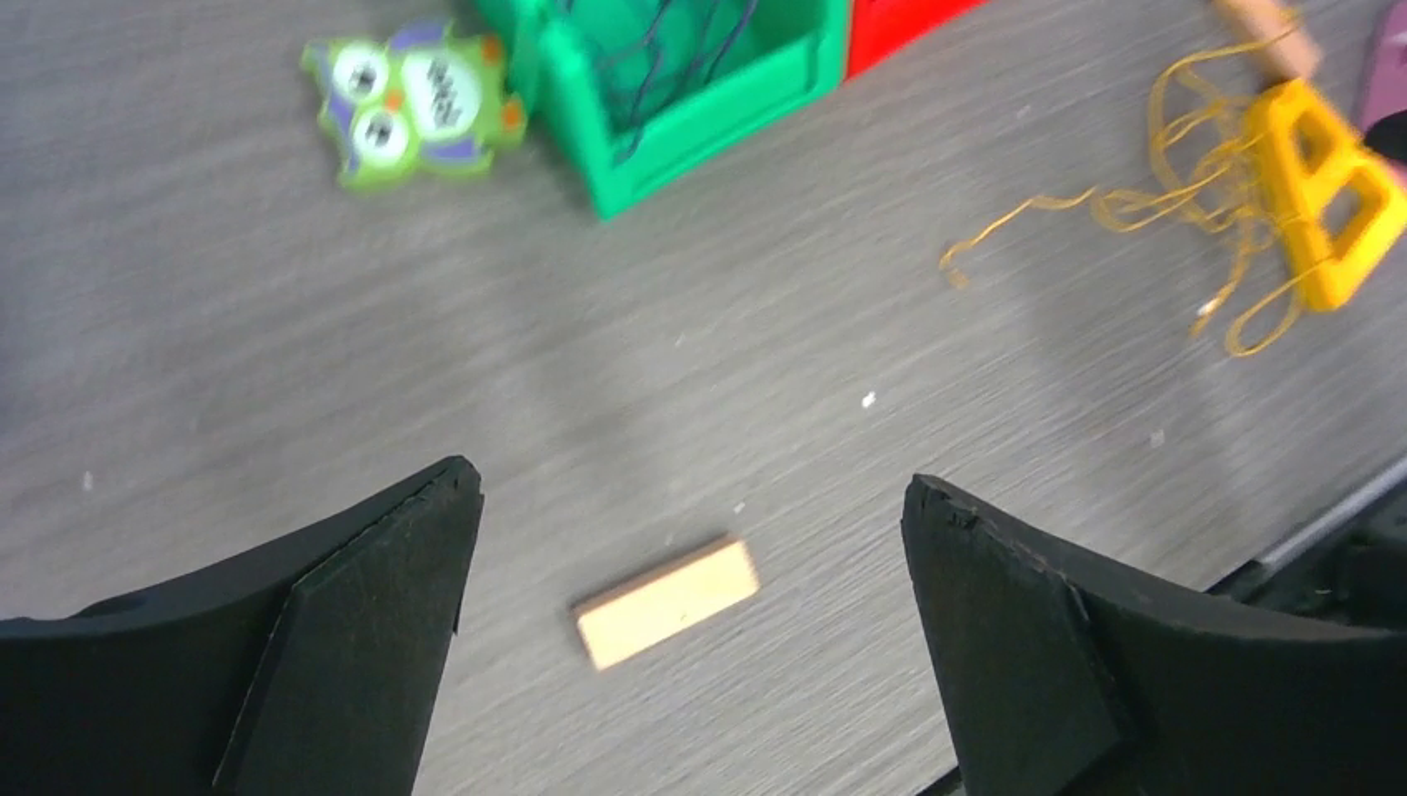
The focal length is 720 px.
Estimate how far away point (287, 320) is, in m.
0.262
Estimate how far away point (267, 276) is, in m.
0.260
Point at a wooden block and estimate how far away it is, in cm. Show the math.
Location: (701, 584)
Edges: (583, 640), (751, 561)
Span in the image = sqrt((751 - 583)^2 + (640 - 561)^2) = 186 px
Real span: about 7.6 cm
Distance from the camera = focal length * real span / span in the image = 720 * 7.6 / 186 = 29.4 cm
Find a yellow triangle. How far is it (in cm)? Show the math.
Location: (1316, 161)
Edges: (1298, 80), (1364, 280)
Span in the image = sqrt((1364 - 1298)^2 + (280 - 80)^2) = 211 px
Real span: about 12.6 cm
Distance from the camera = focal length * real span / span in the image = 720 * 12.6 / 211 = 43.0 cm
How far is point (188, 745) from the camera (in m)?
0.065
